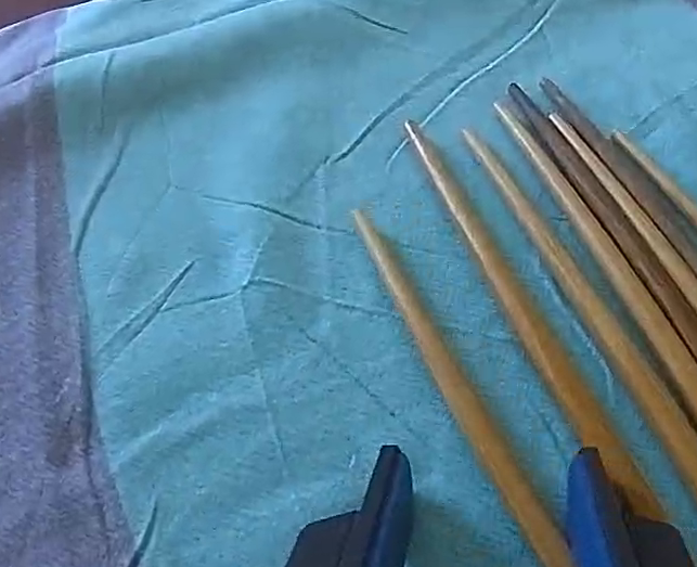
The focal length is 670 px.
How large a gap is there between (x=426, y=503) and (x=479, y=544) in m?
0.013

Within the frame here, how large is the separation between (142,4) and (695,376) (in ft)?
0.756

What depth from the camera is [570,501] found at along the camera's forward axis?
4.29 inches

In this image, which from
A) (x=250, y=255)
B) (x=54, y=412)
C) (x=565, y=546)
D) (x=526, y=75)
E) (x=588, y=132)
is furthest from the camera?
(x=526, y=75)

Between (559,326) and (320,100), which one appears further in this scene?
(320,100)

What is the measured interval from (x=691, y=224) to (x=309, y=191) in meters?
0.101

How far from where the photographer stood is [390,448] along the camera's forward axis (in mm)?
121

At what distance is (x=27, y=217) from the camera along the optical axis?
17.5cm

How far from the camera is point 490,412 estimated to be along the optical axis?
0.428 ft

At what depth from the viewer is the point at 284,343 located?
5.71 inches

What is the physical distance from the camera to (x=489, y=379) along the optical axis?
135 mm

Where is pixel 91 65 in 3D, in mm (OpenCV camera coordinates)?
(-90, -72, 207)

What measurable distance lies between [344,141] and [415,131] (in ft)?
0.067

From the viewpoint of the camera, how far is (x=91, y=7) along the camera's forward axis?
24.5cm

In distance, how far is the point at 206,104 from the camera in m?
0.199

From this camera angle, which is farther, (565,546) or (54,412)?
(54,412)

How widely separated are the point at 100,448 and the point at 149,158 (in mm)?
89

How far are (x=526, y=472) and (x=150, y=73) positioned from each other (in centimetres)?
16.7

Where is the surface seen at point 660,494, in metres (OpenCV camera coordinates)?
(0.059, 0.041, 0.114)

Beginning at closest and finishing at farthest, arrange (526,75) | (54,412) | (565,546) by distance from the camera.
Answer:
(565,546)
(54,412)
(526,75)

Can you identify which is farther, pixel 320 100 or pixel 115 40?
pixel 115 40

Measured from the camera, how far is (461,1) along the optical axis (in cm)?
22.7

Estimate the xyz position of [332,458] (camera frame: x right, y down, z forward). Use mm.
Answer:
(-4, 34, 127)
